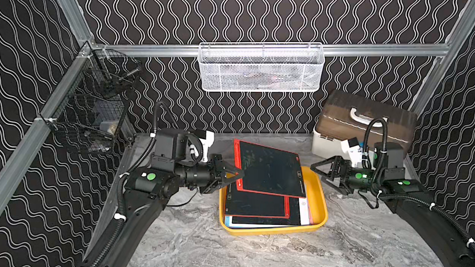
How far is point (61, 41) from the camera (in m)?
0.828
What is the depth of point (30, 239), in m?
0.704
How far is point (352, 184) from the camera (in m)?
0.732
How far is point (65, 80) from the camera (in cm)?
81.8
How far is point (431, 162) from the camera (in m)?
1.062
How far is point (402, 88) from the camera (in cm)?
108.9
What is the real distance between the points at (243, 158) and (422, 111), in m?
0.821
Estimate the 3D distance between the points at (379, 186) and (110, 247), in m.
0.556
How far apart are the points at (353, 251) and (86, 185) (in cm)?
90.3
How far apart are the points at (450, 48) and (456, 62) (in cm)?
5.2
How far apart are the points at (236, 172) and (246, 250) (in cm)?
32.6
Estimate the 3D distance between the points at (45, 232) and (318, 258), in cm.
77.9
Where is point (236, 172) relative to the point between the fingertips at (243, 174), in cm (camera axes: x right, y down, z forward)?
-1.5, -0.5, -0.4
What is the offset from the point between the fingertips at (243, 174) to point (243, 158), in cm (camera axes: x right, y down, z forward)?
-0.1, -4.0, 2.7
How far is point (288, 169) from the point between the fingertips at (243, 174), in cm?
16.3
